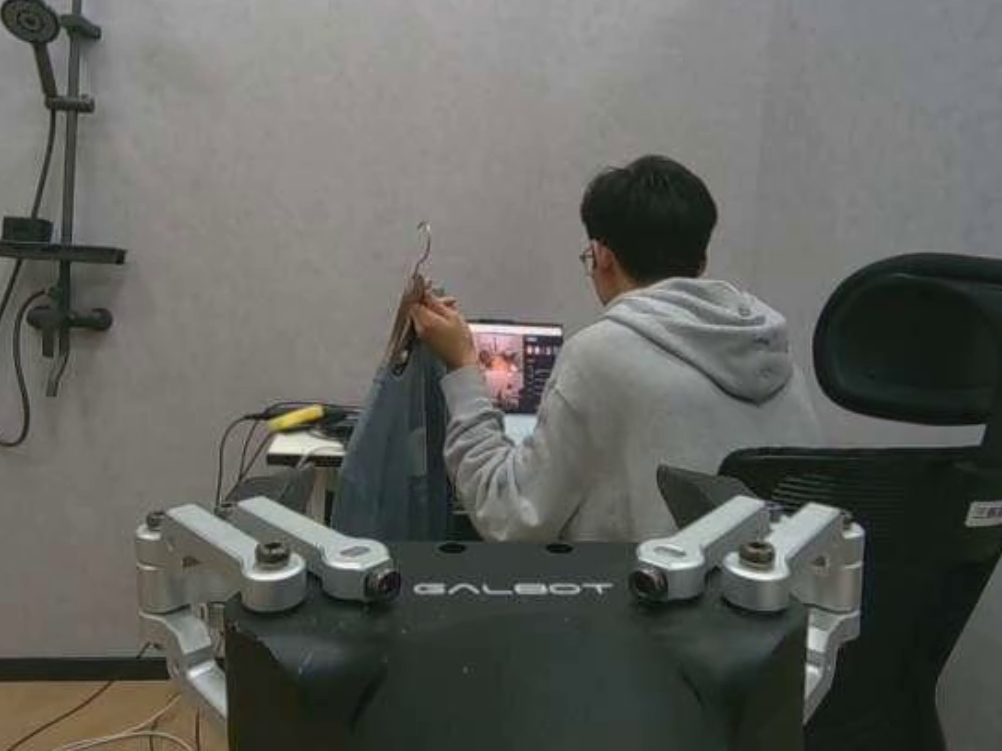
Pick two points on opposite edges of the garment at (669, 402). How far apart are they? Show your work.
Real span ≈ 49.9 cm
Edges: (461, 497), (787, 350)
Span in pixels = sqrt((787 - 461)^2 + (497 - 350)^2) = 358 px
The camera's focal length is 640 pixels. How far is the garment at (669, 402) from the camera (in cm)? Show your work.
Depth = focal length * real span / span in pixels = 640 * 49.9 / 358 = 89.2 cm
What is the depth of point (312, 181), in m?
1.71
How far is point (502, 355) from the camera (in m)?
1.62
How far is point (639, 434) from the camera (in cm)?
81.6
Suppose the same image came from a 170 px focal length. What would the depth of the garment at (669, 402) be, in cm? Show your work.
Depth = focal length * real span / span in pixels = 170 * 49.9 / 358 = 23.7 cm
